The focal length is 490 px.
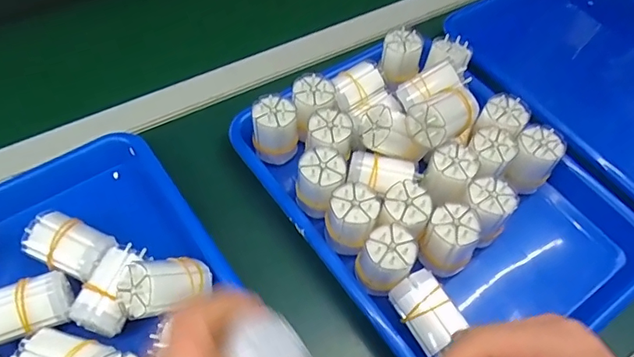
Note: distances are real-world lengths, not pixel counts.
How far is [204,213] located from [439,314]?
23.0cm

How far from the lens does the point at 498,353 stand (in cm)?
23.6

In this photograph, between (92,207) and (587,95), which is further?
(587,95)

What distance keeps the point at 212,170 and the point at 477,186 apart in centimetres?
24.9

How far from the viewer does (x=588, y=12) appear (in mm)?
629

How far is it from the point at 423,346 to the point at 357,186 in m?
0.13

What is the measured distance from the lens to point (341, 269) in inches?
15.05

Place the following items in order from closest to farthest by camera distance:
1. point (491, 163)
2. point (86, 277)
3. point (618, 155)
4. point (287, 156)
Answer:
point (86, 277) < point (491, 163) < point (287, 156) < point (618, 155)

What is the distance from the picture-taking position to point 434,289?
36.4 centimetres

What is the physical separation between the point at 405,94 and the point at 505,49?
362 mm

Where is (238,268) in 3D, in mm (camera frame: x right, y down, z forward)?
(-69, 79, 428)

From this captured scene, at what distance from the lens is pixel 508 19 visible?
0.70 meters

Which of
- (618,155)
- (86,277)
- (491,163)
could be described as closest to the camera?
(86,277)

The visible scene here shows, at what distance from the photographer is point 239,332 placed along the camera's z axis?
0.21 meters

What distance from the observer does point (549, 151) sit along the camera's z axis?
0.41 meters

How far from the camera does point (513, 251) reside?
432mm

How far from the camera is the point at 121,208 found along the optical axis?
1.479 feet

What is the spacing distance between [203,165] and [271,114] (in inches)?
4.12

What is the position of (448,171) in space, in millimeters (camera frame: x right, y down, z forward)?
(107, -5, 400)

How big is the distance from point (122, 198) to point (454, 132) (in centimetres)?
30.6

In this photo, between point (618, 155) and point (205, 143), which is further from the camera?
point (618, 155)

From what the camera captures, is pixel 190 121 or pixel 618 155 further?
pixel 618 155

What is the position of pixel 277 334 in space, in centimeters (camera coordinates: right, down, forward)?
(-1.8, 7.0, 22.1)
